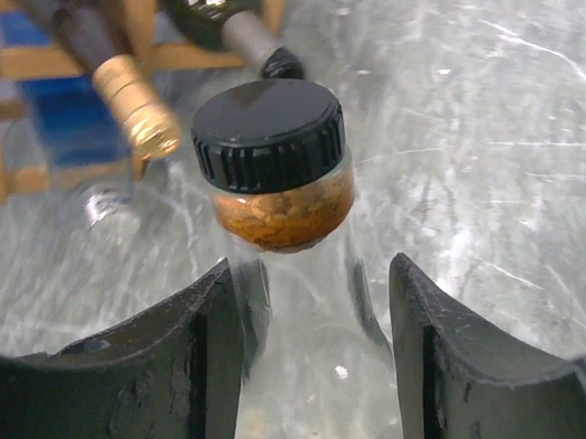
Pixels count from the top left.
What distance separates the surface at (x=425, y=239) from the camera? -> About 0.307 m
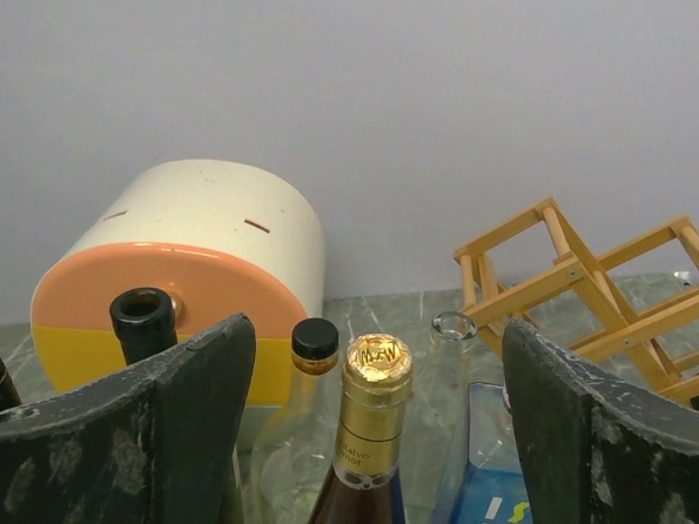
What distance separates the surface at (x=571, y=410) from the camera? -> About 0.087 m
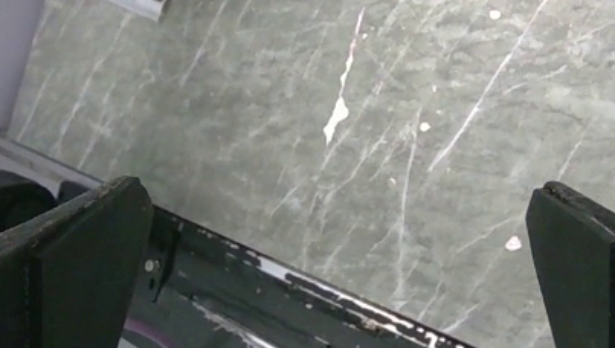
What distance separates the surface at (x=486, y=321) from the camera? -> About 0.436 m
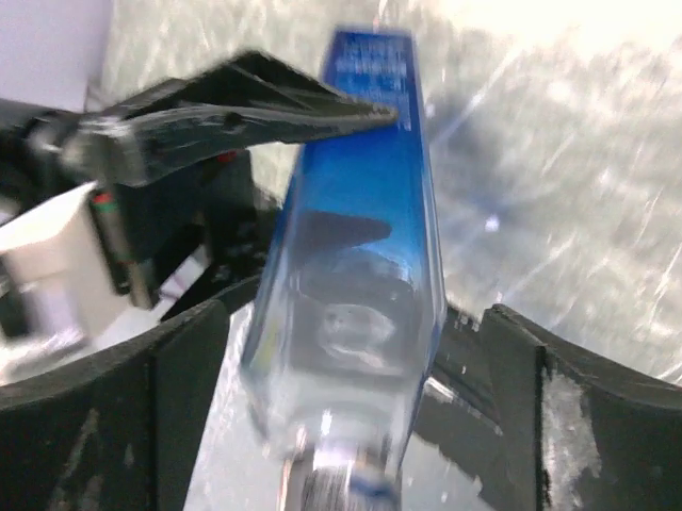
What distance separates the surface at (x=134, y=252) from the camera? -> About 0.185 m
